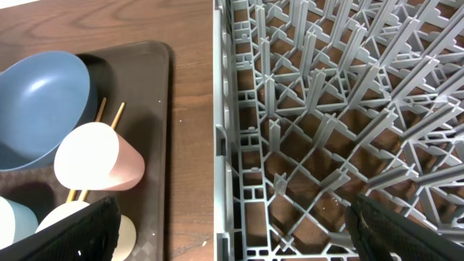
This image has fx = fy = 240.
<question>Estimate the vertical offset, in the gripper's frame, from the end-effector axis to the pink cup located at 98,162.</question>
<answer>6.6 centimetres down</answer>
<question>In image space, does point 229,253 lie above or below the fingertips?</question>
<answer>below</answer>
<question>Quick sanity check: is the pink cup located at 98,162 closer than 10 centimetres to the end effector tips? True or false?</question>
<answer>false</answer>
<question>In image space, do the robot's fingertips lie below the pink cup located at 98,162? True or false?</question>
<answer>true</answer>
